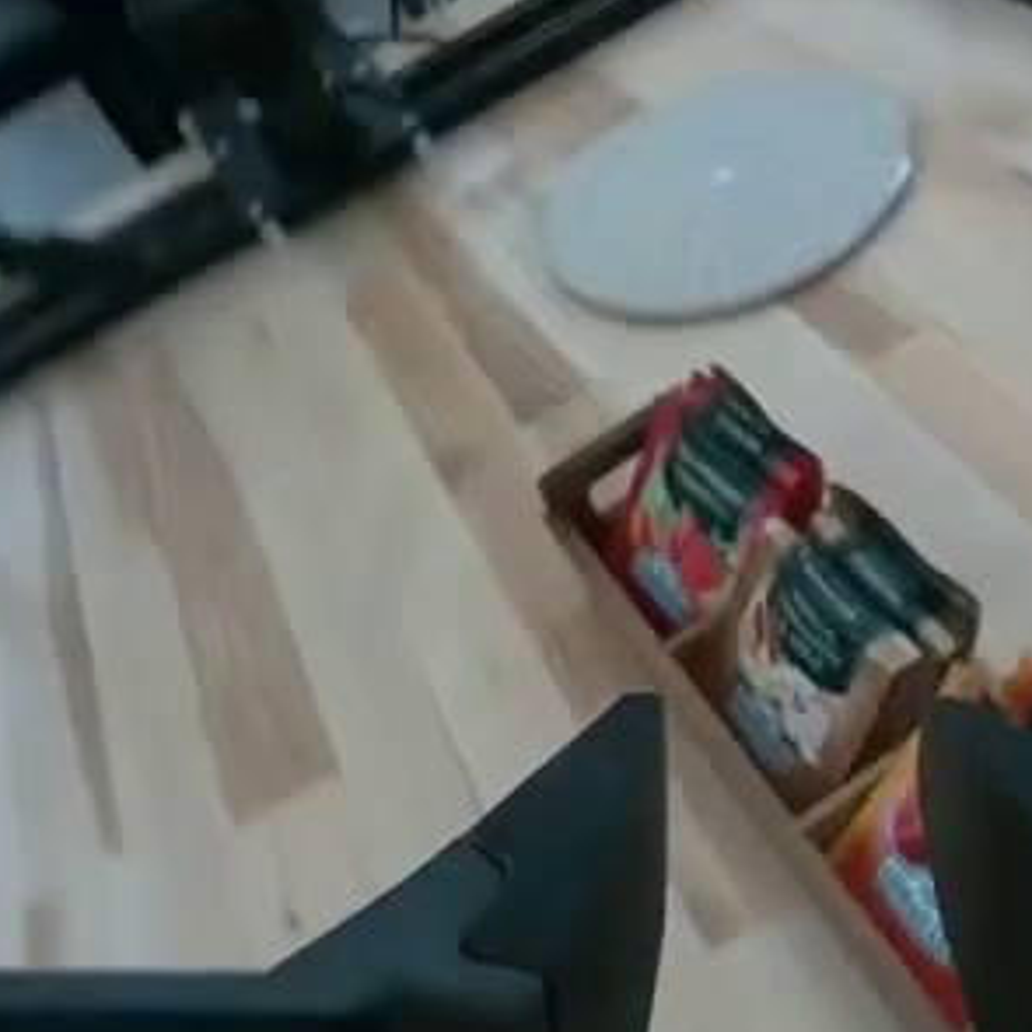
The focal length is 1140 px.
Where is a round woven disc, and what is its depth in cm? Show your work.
Position in the image: (725, 197)
Opposite edges: (549, 262), (907, 132)
Apparent size = √((907 − 549)² + (262 − 132)²) = 381 px
Actual size ≈ 19.1 cm
Depth = focal length × actual size ÷ apparent size = 1140 × 19.1 ÷ 381 = 57.1 cm
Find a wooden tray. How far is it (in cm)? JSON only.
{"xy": [795, 830], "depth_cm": 31.1}
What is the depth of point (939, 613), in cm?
31.3
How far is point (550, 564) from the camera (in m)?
0.46
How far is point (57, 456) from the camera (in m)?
0.62
